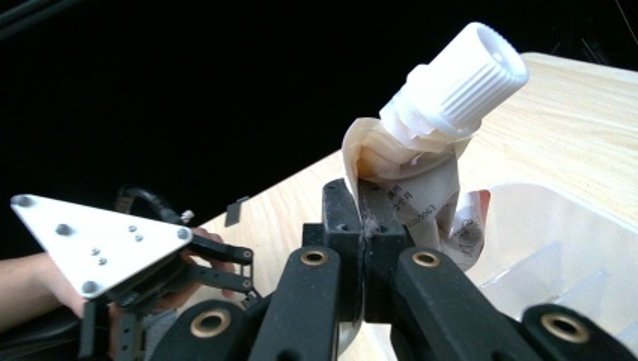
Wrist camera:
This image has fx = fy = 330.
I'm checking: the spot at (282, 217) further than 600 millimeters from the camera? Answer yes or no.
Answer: No.
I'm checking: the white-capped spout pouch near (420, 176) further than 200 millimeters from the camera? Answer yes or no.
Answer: No.
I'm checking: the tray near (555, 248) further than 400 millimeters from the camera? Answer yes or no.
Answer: No.
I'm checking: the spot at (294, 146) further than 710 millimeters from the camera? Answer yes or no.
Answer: Yes.
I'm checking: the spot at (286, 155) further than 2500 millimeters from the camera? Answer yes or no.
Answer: No.
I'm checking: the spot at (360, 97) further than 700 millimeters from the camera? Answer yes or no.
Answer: Yes.
